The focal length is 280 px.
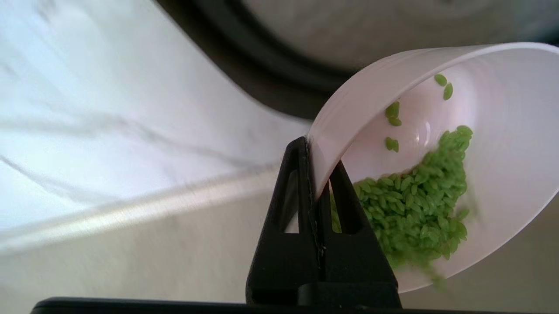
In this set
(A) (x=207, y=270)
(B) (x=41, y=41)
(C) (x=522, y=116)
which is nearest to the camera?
(C) (x=522, y=116)

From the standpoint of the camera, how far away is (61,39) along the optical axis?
28.1cm

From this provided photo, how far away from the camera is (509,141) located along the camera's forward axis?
152 millimetres

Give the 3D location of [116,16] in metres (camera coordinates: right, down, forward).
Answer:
(-0.156, -0.138, 0.269)

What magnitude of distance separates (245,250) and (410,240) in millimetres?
264

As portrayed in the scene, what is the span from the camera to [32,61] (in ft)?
0.97

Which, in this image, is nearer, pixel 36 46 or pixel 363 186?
pixel 363 186

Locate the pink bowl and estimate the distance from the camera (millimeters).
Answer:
[502,183], 157 millimeters

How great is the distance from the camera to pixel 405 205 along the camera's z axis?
17.6 cm

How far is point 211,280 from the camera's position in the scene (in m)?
0.38

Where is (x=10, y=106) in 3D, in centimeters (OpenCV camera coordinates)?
(-31.8, -6.4, 33.1)

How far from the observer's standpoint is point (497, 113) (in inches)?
5.97

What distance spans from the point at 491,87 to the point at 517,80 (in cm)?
1.3

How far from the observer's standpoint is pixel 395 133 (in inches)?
6.88

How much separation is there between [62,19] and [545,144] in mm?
384

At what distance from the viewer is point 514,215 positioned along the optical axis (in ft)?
0.49

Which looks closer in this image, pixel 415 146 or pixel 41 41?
pixel 415 146

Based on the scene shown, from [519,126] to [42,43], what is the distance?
40.0cm
